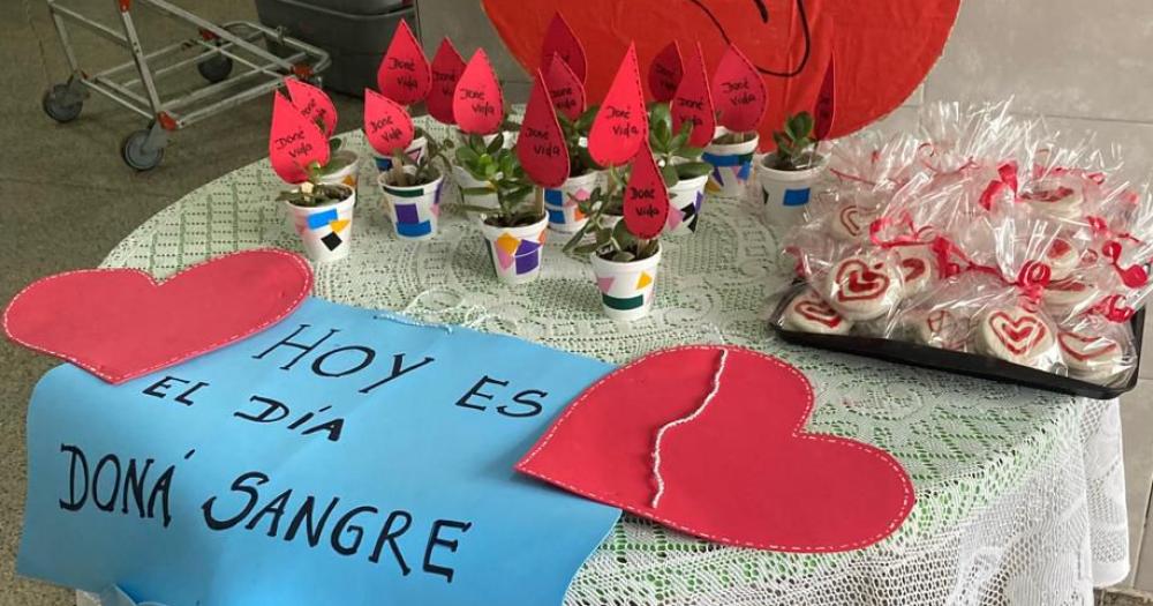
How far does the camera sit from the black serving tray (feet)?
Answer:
3.9 ft
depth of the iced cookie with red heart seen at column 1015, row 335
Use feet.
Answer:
3.9 ft
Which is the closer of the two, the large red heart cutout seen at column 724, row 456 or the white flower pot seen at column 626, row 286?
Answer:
The large red heart cutout
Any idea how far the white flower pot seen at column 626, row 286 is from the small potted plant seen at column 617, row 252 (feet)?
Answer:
0.1 ft
